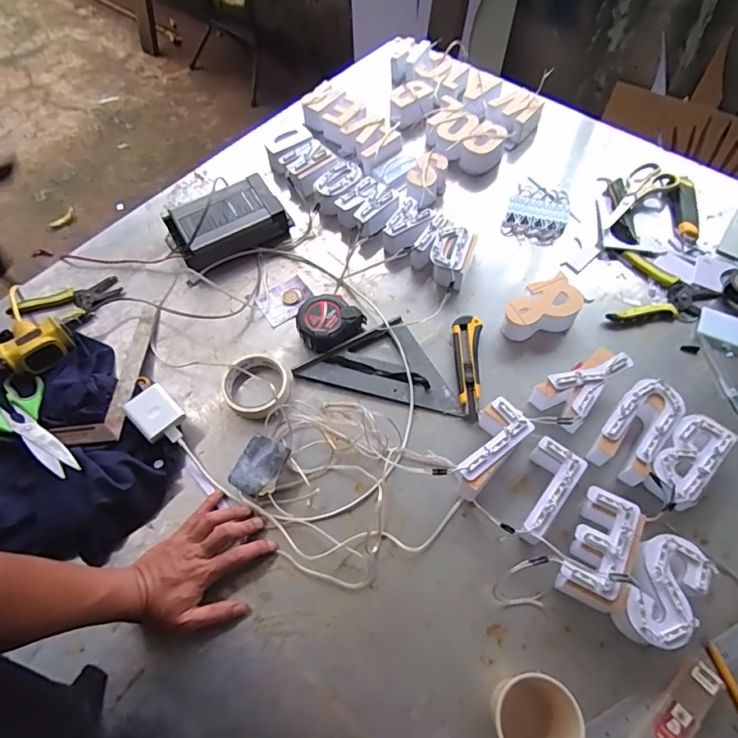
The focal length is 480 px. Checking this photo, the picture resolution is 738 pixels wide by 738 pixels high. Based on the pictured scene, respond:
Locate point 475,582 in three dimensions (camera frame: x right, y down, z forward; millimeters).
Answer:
(120, 242, 546)

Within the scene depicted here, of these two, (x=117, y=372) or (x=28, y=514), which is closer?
(x=28, y=514)

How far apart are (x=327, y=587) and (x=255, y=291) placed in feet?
1.487

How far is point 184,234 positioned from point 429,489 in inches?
21.50

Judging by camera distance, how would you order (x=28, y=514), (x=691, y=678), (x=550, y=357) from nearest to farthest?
1. (x=691, y=678)
2. (x=28, y=514)
3. (x=550, y=357)

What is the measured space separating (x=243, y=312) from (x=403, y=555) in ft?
1.383

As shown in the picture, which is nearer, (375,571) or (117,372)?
(375,571)

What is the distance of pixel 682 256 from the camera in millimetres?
766

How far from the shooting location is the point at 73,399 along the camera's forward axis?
65.2cm

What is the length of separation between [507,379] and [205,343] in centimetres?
45.3

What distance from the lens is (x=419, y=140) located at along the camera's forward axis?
38.22 inches

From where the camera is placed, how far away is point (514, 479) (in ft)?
2.007

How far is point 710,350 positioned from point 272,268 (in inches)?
26.29

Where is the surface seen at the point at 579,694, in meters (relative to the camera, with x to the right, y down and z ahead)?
(0.216, 0.334, 0.495)

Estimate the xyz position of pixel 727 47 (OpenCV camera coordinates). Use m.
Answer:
(0.975, -0.872, 1.312)

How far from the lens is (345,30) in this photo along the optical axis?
2.338m

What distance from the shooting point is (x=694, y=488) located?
550 millimetres

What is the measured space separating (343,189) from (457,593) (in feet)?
2.092

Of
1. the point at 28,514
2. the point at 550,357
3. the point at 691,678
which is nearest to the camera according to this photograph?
the point at 691,678

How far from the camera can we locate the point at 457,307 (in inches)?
29.14

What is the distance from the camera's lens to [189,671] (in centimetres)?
51.8

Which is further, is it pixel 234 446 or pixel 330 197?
pixel 330 197

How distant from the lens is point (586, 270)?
0.762 metres
